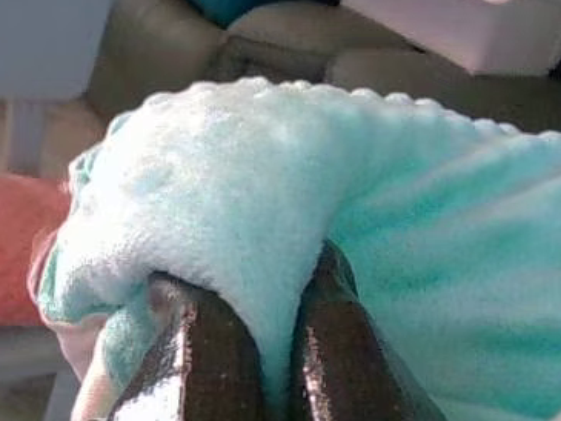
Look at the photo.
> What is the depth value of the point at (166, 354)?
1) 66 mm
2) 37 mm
1)
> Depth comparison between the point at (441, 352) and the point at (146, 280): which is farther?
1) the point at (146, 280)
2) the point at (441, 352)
2)
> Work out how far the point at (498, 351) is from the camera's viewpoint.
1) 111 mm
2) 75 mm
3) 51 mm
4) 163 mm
1)
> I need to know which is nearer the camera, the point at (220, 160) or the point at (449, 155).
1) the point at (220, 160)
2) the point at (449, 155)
1)
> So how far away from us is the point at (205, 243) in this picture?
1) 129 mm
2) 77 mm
2)
